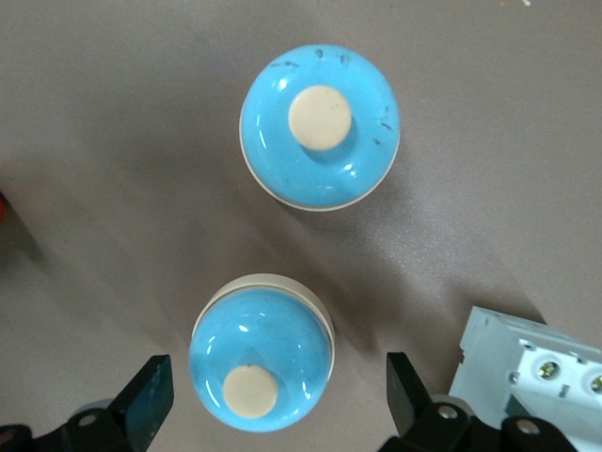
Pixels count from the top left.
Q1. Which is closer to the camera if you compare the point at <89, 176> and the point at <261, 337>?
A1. The point at <261, 337>.

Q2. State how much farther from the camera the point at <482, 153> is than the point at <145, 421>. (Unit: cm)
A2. ~2.8 centimeters.

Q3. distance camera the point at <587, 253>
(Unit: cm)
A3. ~15.6 centimeters.

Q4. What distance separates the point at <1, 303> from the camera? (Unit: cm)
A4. ~17.3 centimeters.

